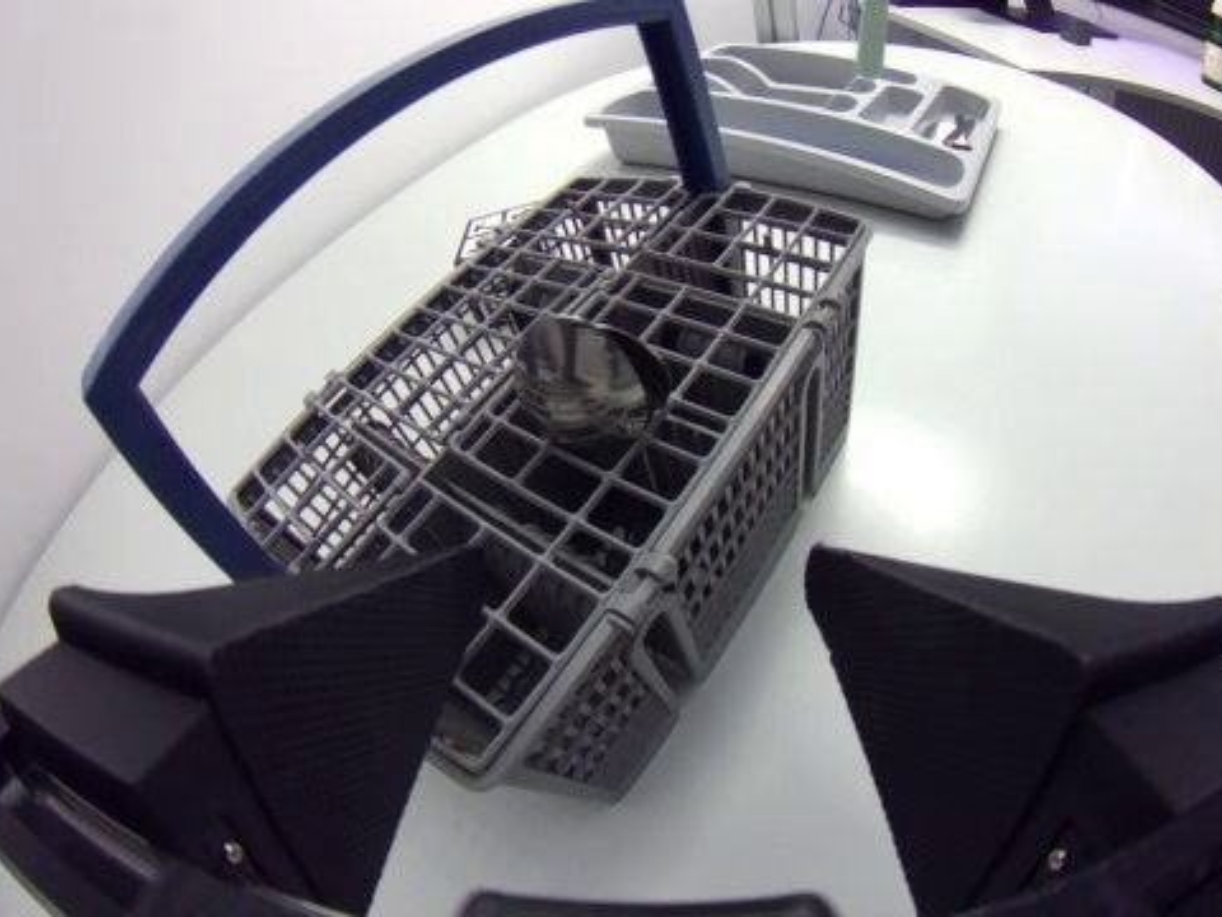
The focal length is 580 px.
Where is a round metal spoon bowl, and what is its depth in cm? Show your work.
Position in the image: (589, 380)
Edge pixels: (521, 363), (661, 410)
Span in pixels = √((661 - 521)² + (410 - 363)²) = 148 px
True span ≈ 3.7 cm
Depth = focal length × true span / span in pixels = 580 × 3.7 / 148 = 14.5 cm
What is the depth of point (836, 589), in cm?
9.5
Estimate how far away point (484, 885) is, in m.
0.168
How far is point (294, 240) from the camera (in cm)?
56.5
